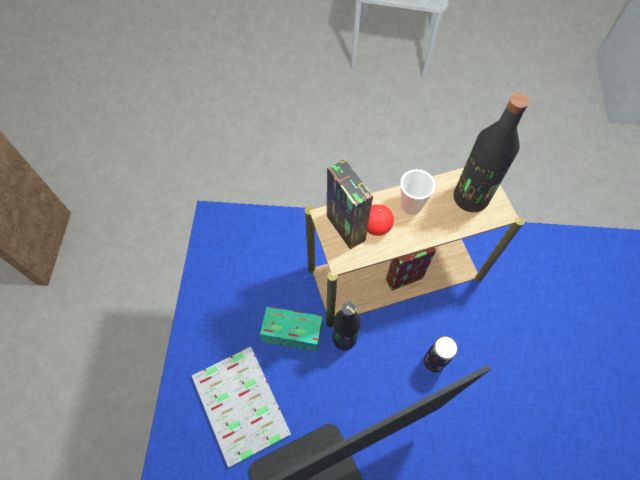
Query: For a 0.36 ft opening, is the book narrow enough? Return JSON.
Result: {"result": false}
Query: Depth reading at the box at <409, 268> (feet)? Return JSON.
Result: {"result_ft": 4.1}
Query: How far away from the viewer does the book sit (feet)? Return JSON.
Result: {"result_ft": 4.0}
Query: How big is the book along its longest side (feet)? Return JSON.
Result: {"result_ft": 0.7}
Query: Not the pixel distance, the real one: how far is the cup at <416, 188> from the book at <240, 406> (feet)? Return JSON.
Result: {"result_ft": 2.1}
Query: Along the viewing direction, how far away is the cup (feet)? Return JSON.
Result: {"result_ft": 3.6}
